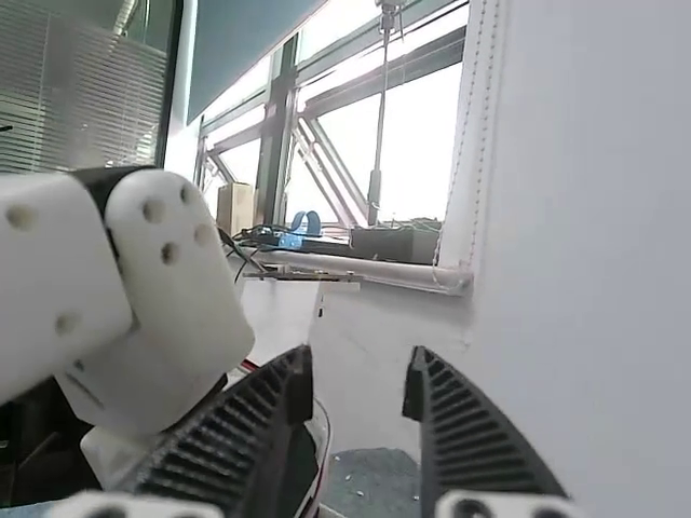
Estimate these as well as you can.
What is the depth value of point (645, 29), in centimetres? 47.7 centimetres
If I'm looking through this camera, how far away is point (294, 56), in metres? 1.699 metres
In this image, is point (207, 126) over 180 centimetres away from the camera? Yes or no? yes
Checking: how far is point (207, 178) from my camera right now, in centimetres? 263.4 centimetres
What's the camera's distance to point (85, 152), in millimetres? 2575 millimetres
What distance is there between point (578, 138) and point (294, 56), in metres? 1.385 metres
